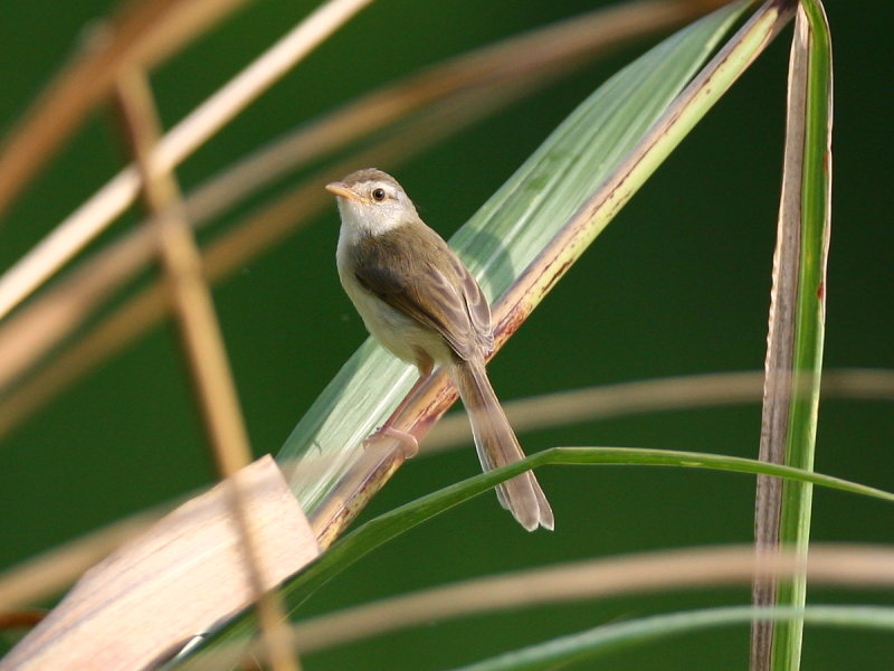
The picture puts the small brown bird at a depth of 50.1 centimetres.
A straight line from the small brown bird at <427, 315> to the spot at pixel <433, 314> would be 0.3 centimetres long.
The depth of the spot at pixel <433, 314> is 49.9 centimetres.
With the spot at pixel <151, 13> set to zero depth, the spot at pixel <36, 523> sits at 43.8 centimetres.
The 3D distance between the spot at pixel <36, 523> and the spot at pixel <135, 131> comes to 45.6 centimetres.
